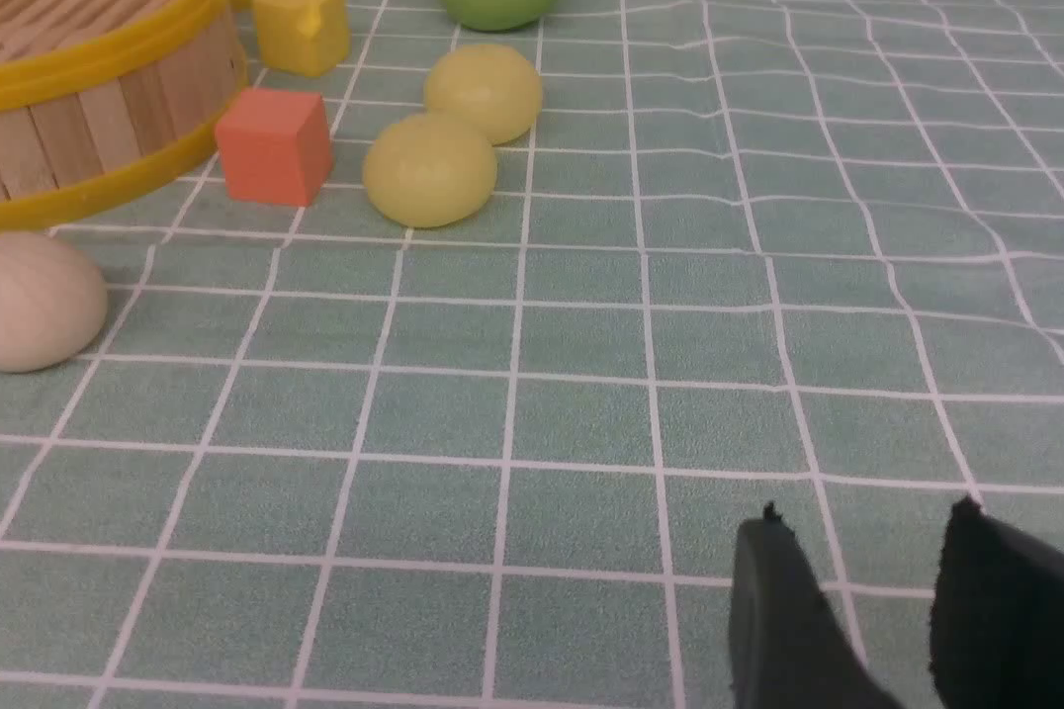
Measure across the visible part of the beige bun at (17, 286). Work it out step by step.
Actual size ≈ 4.9 cm
Opposite edges: (6, 233), (35, 370)
Size in the image = √((35 - 6)² + (370 - 233)²) = 140 px
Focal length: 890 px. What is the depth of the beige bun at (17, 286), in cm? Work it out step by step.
Depth = focal length × actual size / size in the image = 890 × 4.9 / 140 = 31.1 cm
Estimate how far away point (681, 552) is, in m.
0.264
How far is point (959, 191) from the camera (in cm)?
39.8
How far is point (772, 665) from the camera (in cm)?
8.2
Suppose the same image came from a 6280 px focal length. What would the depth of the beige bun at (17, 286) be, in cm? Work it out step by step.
Depth = focal length × actual size / size in the image = 6280 × 4.9 / 140 = 219.8 cm
